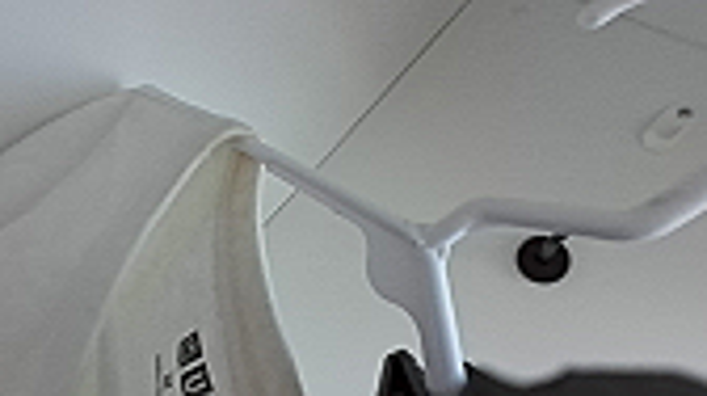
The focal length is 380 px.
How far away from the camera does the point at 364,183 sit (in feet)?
1.338

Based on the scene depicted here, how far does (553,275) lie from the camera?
0.372 m

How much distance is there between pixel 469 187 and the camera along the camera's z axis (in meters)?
0.386

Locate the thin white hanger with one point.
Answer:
(431,263)
